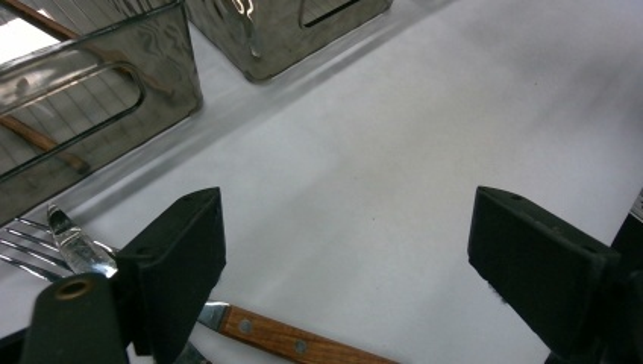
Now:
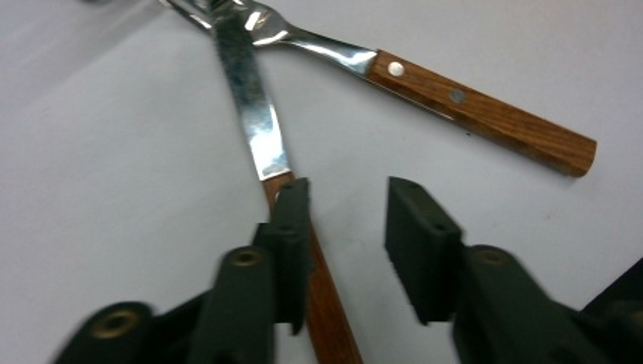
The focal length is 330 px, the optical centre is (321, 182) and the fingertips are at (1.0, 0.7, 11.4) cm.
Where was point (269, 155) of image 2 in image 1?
out of view
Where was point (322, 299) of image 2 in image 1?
out of view
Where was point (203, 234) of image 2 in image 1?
out of view
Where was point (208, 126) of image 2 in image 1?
out of view
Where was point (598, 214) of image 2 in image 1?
out of view
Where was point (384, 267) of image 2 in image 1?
out of view
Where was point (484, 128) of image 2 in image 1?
out of view
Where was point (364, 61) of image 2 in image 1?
[218, 316]
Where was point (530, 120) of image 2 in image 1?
[362, 361]
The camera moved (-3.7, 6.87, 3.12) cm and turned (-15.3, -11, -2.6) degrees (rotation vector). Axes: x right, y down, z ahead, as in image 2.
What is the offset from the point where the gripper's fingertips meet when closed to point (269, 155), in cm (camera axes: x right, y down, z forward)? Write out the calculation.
Same point in image 1: out of view, so can't triangulate
Estimated depth ≈ 14.0 cm
Right of the camera = (x − centre x) × depth ÷ focal length = (269 − 321) × 14.0 ÷ 330 = -2.2 cm
Down from the camera = (y − centre y) × depth ÷ focal length = (155 − 182) × 14.0 ÷ 330 = -1.1 cm
From the fingertips = (right, down, depth) − fingertips = (-2.2, -1.1, 14.0) − (1.0, 0.7, 11.4) = (-3.2, -1.8, 2.6) cm
Between the fingers? no
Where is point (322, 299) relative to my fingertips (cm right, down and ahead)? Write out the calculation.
Same point in image 1: out of view, so can't triangulate
Estimated depth ≈ 13.0 cm
Right of the camera = (x − centre x) × depth ÷ focal length = (322 − 321) × 13.0 ÷ 330 = 0.0 cm
Down from the camera = (y − centre y) × depth ÷ focal length = (299 − 182) × 13.0 ÷ 330 = 4.6 cm
From the fingertips = (right, down, depth) − fingertips = (0.0, 4.6, 13.0) − (1.0, 0.7, 11.4) = (-1.0, 3.9, 1.6) cm
Between the fingers? no
